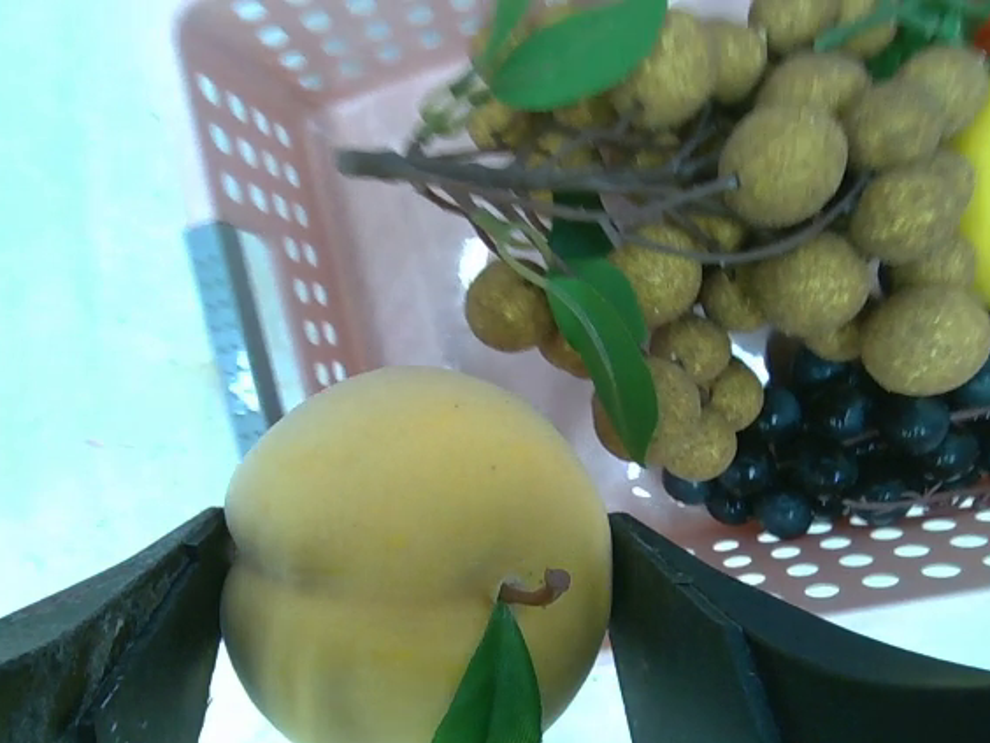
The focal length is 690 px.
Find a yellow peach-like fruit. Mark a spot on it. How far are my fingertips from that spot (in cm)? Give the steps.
Where the fingertips would meet: pixel (423, 521), depth ≈ 14.9 cm
Yellow peach-like fruit: pixel (406, 545), depth ≈ 10.4 cm
Ahead = object depth − fingertip depth = 10.4 − 14.9 = -4.5 cm
Right of the fingertips ≈ -0.1 cm
Down from the fingertips ≈ -0.2 cm
Straight-line distance = √(ahead² + right² + down²) = √((-4.5)² + (-0.1)² + (-0.2)²) = 4.5 cm
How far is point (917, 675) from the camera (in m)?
0.061
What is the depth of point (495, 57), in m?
0.160
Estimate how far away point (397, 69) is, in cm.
24.9
